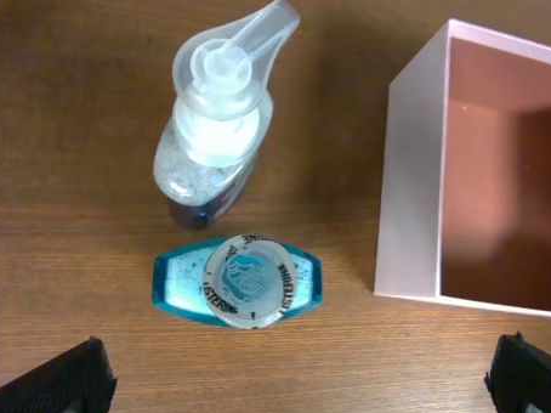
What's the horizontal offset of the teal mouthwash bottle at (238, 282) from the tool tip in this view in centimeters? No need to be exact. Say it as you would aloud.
Two centimetres to the left.
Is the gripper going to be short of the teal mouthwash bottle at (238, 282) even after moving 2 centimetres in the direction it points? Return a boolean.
True
